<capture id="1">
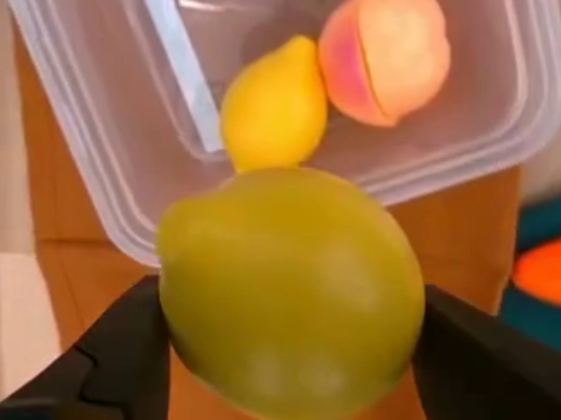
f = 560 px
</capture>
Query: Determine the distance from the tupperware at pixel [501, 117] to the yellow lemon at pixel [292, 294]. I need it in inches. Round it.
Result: About 6 in.
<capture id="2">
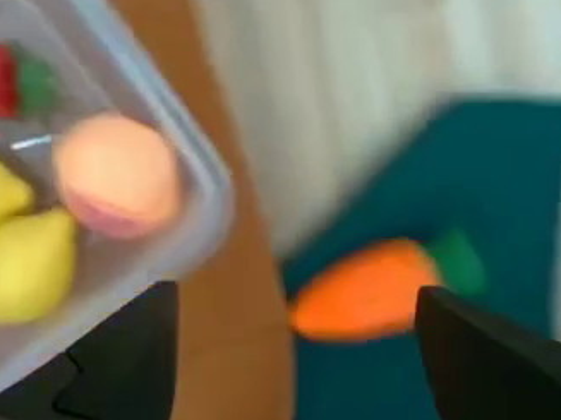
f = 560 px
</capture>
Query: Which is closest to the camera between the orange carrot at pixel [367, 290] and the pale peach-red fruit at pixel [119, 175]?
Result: The pale peach-red fruit.
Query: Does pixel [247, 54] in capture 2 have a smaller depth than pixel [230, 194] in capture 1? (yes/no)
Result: No.
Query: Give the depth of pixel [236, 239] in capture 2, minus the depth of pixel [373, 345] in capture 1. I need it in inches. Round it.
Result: 7 in.
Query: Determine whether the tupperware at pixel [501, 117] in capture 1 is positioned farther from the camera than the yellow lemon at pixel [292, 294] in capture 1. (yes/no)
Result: Yes.
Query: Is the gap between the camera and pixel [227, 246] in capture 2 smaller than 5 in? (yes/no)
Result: No.
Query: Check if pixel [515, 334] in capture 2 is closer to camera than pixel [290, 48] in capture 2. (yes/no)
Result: Yes.
